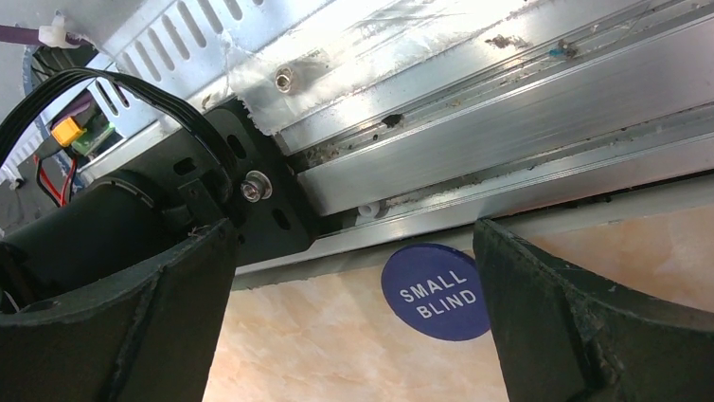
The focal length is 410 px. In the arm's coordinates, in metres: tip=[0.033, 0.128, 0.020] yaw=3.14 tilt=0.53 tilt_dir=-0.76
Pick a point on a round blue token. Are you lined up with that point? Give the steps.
Round blue token: pixel (429, 276)
Going straight down, the gripper lands at: (370, 204)
Gap right in the picture ~ 0.027 m
Gap up in the picture ~ -0.024 m
Picture right, in the arm's axes = (cos(yaw), sin(yaw)) = (cos(3.14), sin(3.14)) = (-1.000, 0.002)
Picture up, in the arm's axes = (-sin(yaw), cos(yaw)) = (-0.002, -1.000)
Move = gap right * picture right + gap up * picture up = 0.027 * (-1.000, 0.002) + (-0.024) * (-0.002, -1.000) = (-0.027, 0.024) m
New position = tip + move = (0.033, 0.128) + (-0.027, 0.024) = (0.006, 0.152) m
Length of the move = sqrt((-0.027)**2 + 0.024**2) = 0.036 m
Lined up (within 0.02 m)? 0.036 >= 0.02, so no
